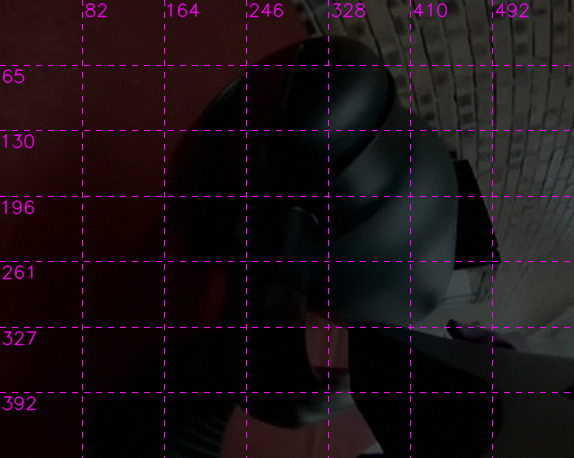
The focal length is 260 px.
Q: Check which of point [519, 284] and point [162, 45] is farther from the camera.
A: It's point [519, 284].
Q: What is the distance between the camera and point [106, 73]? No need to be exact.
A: 4 inches or so.
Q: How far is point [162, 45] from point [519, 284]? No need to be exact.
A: That's roughly 100 inches.
